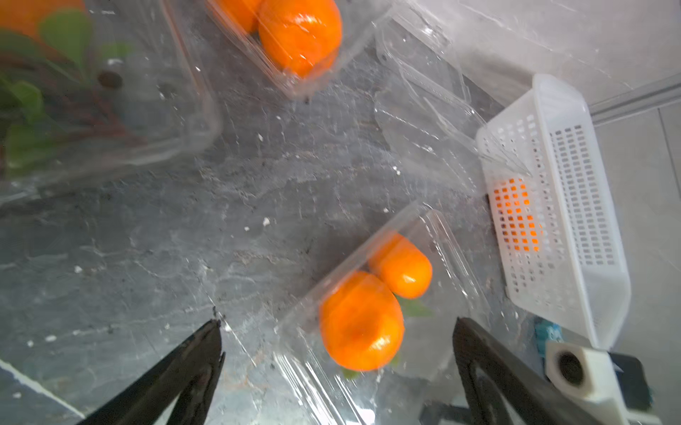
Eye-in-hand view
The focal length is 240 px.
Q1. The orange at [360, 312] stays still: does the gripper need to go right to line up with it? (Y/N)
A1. Y

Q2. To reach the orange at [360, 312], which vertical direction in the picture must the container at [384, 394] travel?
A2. up

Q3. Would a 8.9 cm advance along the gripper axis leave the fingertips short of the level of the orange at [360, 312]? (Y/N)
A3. N

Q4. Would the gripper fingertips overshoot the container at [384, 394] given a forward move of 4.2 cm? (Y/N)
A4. N

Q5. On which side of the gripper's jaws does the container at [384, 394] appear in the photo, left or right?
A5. right

